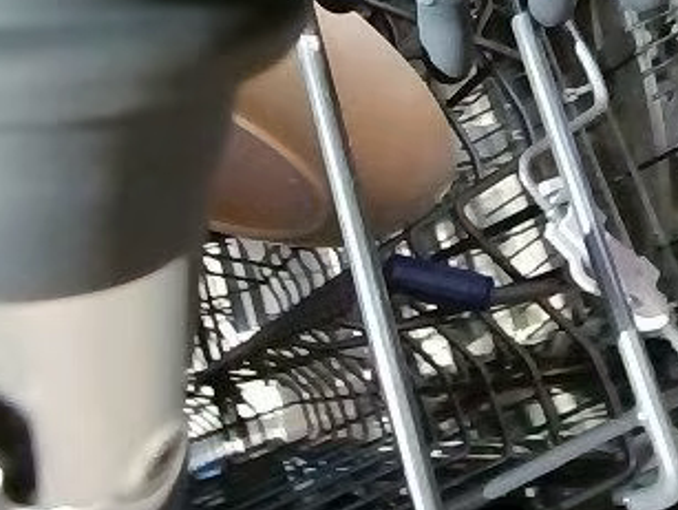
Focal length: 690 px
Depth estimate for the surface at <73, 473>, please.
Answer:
9.8 centimeters
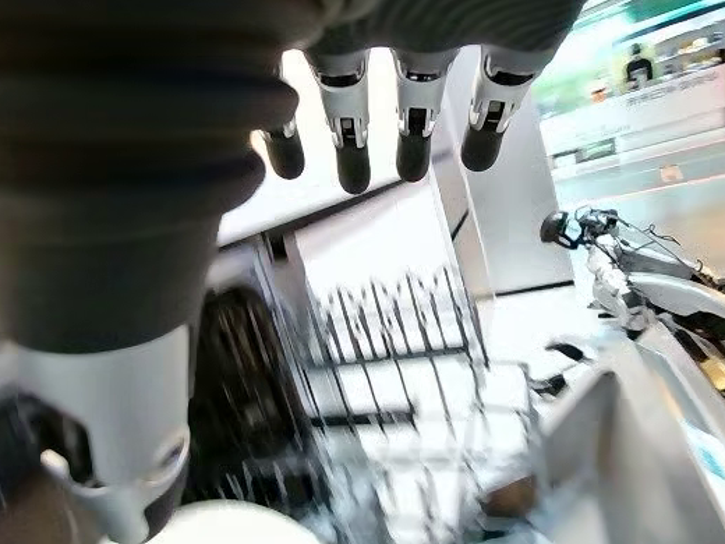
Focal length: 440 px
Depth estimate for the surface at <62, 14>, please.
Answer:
4.6 centimeters
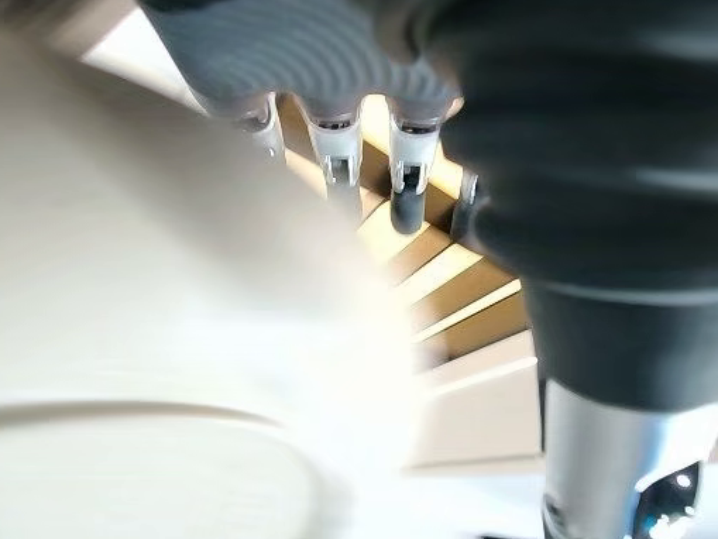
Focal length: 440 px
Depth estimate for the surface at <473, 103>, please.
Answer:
6.5 centimeters
